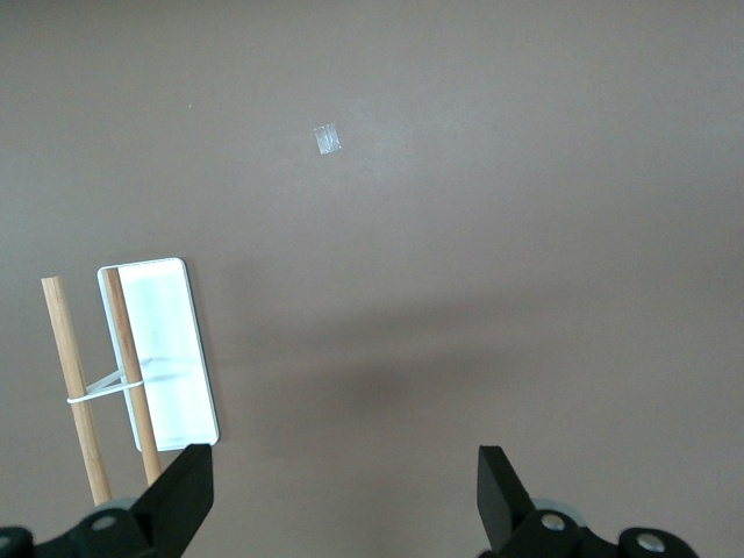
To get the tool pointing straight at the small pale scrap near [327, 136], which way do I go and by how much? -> left: 0.05 metres, up: 0.20 metres
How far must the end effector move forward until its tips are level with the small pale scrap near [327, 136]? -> 0.37 metres
